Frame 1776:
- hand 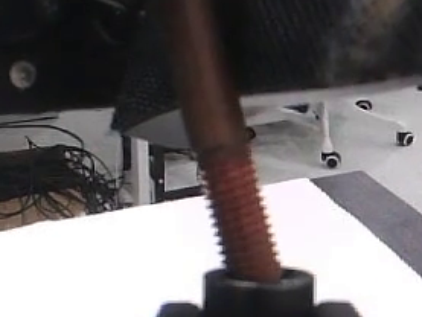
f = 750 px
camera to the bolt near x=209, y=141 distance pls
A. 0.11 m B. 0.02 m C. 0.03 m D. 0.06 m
A
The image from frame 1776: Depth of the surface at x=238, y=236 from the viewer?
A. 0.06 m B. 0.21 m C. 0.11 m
C
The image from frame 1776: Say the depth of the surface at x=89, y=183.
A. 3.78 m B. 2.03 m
B
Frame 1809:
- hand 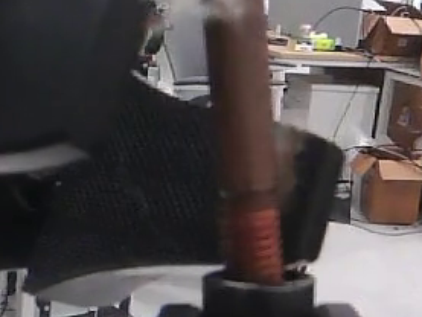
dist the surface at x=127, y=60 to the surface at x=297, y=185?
0.04 m.
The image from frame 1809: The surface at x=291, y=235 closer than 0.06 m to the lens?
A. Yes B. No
B
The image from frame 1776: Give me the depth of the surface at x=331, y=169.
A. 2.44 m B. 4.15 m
A
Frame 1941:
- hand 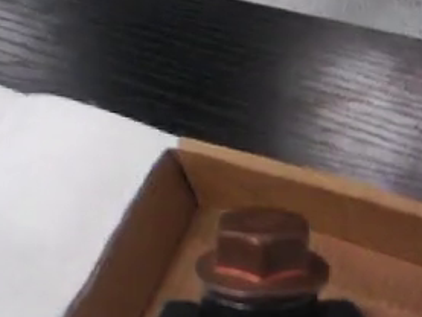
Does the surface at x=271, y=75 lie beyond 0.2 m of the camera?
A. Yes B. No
A
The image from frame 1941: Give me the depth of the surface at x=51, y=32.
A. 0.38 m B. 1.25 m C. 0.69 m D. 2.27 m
A
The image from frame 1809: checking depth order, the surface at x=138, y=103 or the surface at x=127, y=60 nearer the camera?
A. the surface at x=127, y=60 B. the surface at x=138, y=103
A
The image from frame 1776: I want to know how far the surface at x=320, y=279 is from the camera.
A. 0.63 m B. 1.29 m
A
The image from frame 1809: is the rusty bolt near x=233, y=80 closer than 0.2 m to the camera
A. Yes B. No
A
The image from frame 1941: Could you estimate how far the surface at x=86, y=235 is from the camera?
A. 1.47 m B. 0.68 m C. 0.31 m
C
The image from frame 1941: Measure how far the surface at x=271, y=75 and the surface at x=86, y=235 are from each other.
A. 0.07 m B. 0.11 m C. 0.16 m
B
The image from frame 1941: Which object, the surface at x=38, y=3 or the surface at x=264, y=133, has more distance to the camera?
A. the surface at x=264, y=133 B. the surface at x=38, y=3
B
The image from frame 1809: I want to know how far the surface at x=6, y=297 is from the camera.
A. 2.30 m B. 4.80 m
A
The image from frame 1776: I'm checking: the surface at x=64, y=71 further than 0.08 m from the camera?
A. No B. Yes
B
